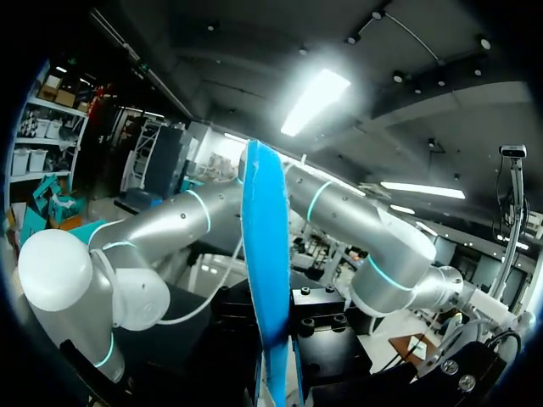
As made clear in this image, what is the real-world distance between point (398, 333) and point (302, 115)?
11.884 feet

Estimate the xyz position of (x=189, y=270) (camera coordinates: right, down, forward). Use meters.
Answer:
(-0.853, 0.619, 1.547)

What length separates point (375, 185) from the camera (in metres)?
4.482

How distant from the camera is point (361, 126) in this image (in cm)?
232.3

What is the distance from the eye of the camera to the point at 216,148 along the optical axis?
4.651 m

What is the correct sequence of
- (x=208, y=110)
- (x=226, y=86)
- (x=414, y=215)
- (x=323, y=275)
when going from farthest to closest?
(x=414, y=215), (x=208, y=110), (x=226, y=86), (x=323, y=275)

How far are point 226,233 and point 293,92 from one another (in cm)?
255.5

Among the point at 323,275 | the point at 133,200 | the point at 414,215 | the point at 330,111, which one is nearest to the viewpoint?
the point at 133,200

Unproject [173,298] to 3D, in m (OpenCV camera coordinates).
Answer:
(-0.410, 0.363, 0.564)

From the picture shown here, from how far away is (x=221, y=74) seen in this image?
2684 millimetres

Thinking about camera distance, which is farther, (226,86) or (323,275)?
(226,86)

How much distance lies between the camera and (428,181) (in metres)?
2.987

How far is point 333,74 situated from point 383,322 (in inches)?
133.48

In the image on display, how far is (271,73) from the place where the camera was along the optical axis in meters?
2.294

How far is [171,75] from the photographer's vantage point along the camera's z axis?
244.2cm

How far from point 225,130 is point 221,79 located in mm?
1716

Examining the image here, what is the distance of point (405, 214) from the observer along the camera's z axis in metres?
4.791

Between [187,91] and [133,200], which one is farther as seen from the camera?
[187,91]

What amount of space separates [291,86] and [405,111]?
6.040ft

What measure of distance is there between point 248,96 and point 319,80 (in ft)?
7.505

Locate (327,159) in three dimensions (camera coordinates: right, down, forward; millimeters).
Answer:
(1392, -1299, 4572)

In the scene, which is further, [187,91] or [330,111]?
[187,91]

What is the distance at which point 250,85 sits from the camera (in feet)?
9.277
